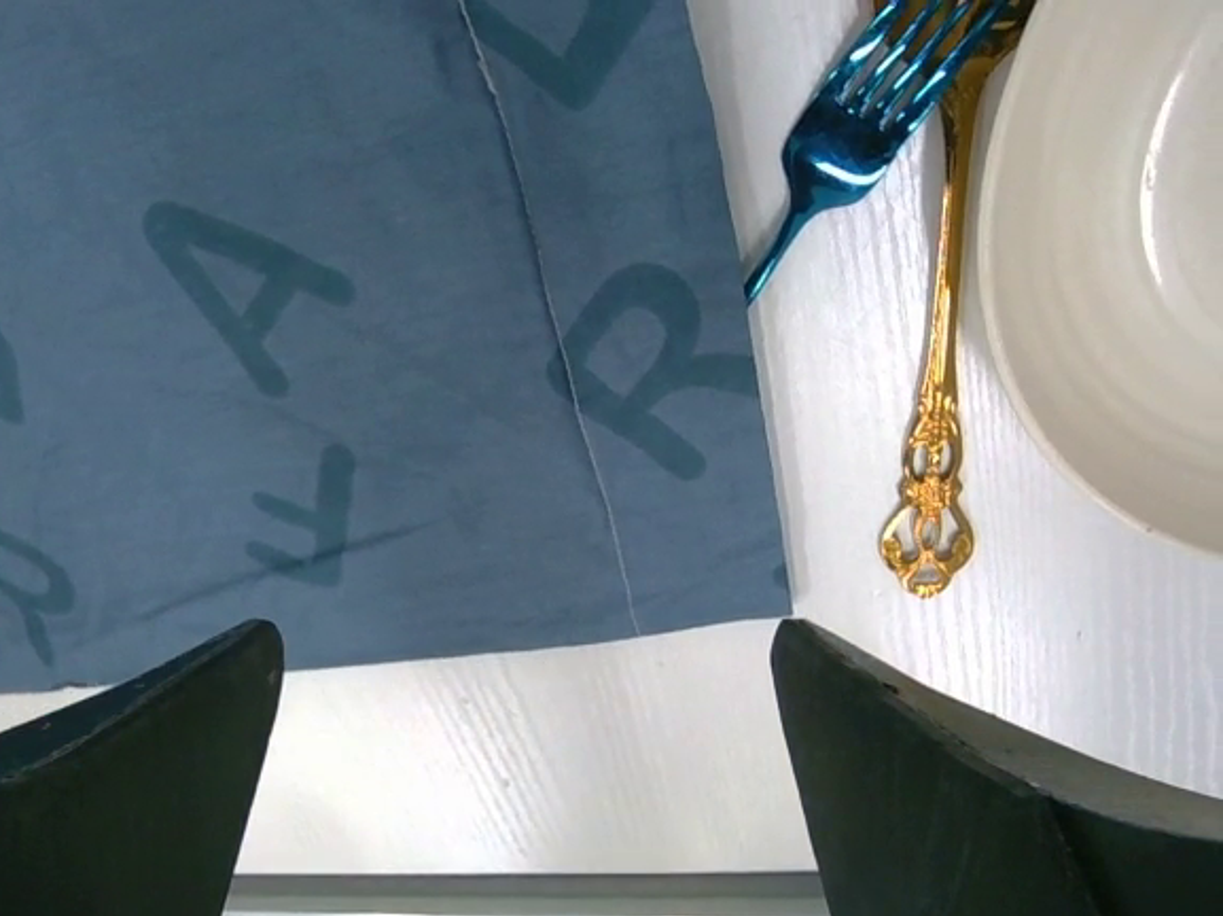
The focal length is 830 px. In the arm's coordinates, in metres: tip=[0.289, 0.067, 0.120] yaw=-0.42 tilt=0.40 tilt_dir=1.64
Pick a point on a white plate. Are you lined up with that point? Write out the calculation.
White plate: at (1103, 174)
Spot straight below the gripper: (598, 410)
Error right in the picture ≈ 0.110 m
Error up in the picture ≈ 0.069 m
Picture right, in the arm's axes = (cos(yaw), sin(yaw)) = (cos(-0.42), sin(-0.42)) = (0.913, -0.408)
Picture up, in the arm's axes = (-sin(yaw), cos(yaw)) = (0.408, 0.913)
Move = error right * picture right + error up * picture up = 0.110 * (0.913, -0.408) + 0.069 * (0.408, 0.913) = (0.129, 0.018) m
New position = tip + move = (0.289, 0.067) + (0.129, 0.018) = (0.418, 0.085) m
Length of the move = sqrt(0.129^2 + 0.018^2) = 0.130 m
Lined up (within 0.02 m)? 0.130 >= 0.02, so no
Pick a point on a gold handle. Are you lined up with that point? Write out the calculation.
Gold handle: at (929, 535)
Spot straight below the gripper: (598, 410)
Error right in the picture ≈ 0.098 m
Error up in the picture ≈ -0.032 m
Picture right, in the arm's axes = (cos(yaw), sin(yaw)) = (cos(-0.42), sin(-0.42)) = (0.913, -0.408)
Picture up, in the arm's axes = (-sin(yaw), cos(yaw)) = (0.408, 0.913)
Move = error right * picture right + error up * picture up = 0.098 * (0.913, -0.408) + (-0.032) * (0.408, 0.913) = (0.076, -0.069) m
New position = tip + move = (0.289, 0.067) + (0.076, -0.069) = (0.365, -0.002) m
Length of the move = sqrt(0.076^2 + (-0.069)^2) = 0.103 m
Lined up (within 0.02 m)? 0.103 >= 0.02, so no
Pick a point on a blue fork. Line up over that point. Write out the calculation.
Blue fork: at (891, 79)
Spot straight below the gripper: (598, 410)
Error right in the picture ≈ 0.061 m
Error up in the picture ≈ 0.086 m
Picture right, in the arm's axes = (cos(yaw), sin(yaw)) = (cos(-0.42), sin(-0.42)) = (0.913, -0.408)
Picture up, in the arm's axes = (-sin(yaw), cos(yaw)) = (0.408, 0.913)
Move = error right * picture right + error up * picture up = 0.061 * (0.913, -0.408) + 0.086 * (0.408, 0.913) = (0.091, 0.054) m
New position = tip + move = (0.289, 0.067) + (0.091, 0.054) = (0.380, 0.121) m
Length of the move = sqrt(0.091^2 + 0.054^2) = 0.106 m
Lined up to begin with (within 0.02 m)? 0.106 >= 0.02, so no
